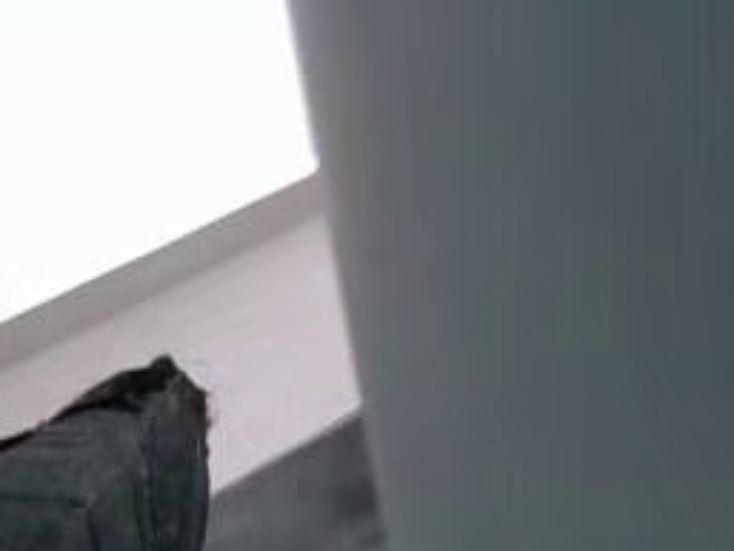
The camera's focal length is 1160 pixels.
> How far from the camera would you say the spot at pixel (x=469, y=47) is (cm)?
roughly 3.9 cm
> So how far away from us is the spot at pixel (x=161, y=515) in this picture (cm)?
roughly 8.5 cm
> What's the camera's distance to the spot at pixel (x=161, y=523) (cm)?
roughly 8.5 cm
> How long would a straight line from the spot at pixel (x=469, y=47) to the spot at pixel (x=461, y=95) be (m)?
roughly 0.002 m
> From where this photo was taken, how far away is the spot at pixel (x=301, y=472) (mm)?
roughly 245 mm
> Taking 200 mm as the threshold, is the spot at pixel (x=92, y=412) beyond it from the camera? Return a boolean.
false
